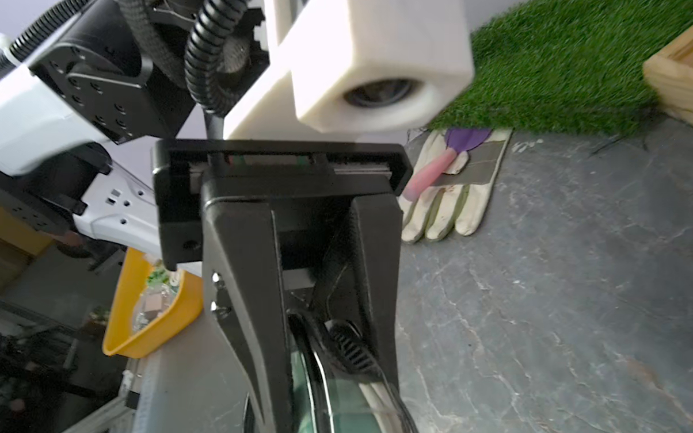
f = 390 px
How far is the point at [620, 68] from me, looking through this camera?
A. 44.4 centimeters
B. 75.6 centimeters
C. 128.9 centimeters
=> A
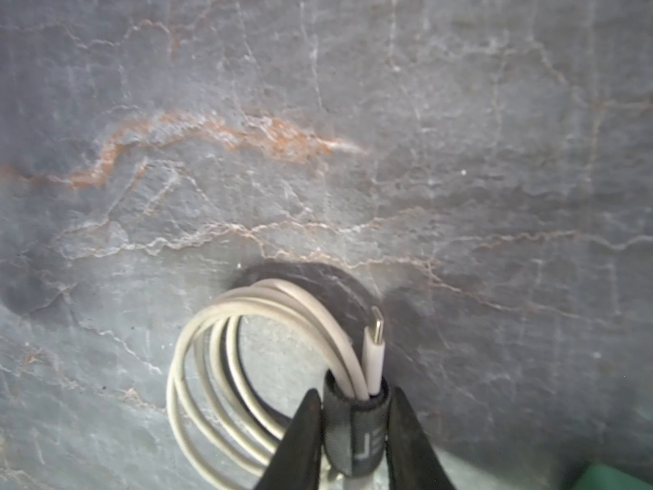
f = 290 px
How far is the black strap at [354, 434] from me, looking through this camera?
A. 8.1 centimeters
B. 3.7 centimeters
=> A
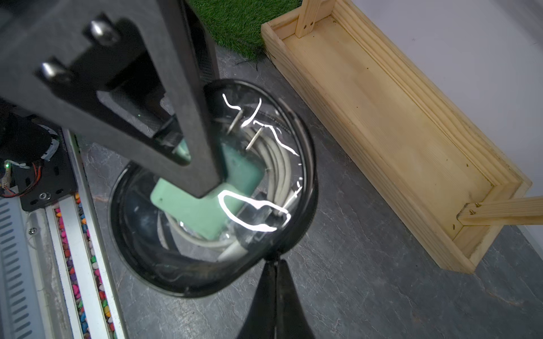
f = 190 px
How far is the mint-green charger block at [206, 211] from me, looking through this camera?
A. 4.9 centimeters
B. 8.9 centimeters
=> B
